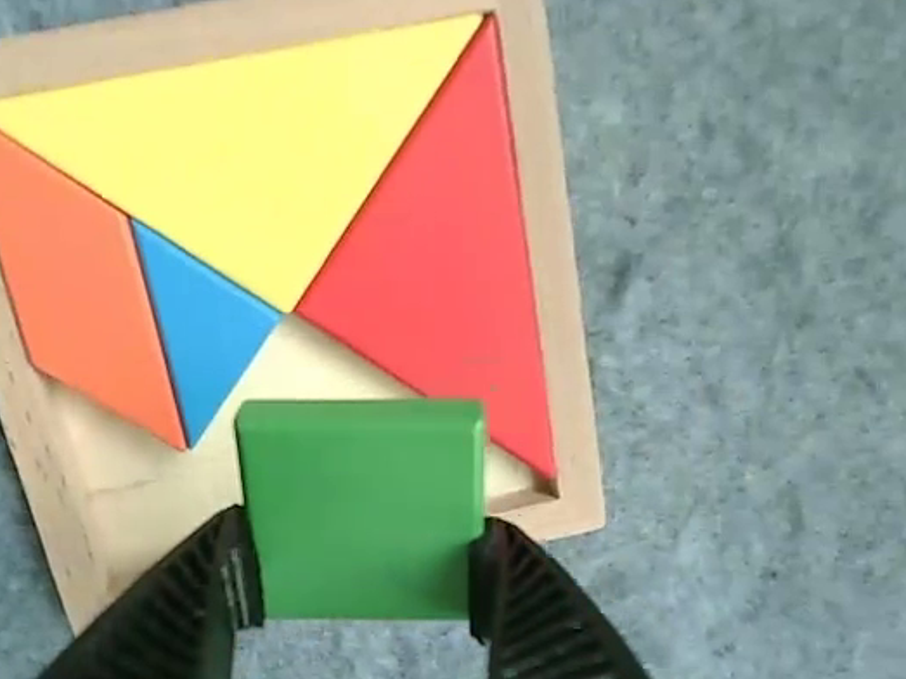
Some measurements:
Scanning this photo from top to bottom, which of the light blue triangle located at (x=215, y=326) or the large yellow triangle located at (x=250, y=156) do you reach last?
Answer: the light blue triangle
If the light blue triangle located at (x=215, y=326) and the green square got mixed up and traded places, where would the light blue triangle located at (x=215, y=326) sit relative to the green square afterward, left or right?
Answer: right
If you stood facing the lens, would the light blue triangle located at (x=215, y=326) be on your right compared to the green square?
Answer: yes
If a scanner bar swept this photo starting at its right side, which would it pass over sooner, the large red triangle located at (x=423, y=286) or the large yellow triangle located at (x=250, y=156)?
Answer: the large red triangle
